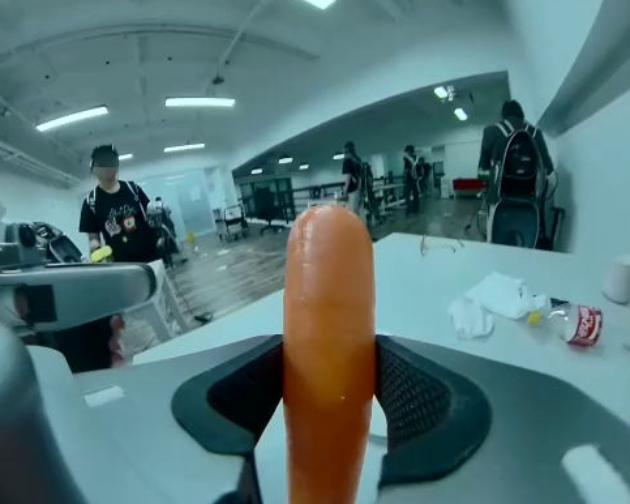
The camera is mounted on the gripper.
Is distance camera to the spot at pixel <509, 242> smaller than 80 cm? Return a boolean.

False

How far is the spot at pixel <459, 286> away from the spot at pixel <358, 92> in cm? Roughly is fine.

304

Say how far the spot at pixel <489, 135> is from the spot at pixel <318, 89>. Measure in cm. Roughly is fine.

292

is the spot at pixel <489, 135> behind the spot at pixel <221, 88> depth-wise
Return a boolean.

False

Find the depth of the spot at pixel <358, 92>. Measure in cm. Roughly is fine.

229

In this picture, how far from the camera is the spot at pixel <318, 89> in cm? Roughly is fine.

275

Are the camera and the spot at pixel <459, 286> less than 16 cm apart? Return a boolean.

False

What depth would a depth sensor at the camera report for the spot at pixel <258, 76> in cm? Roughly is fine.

288

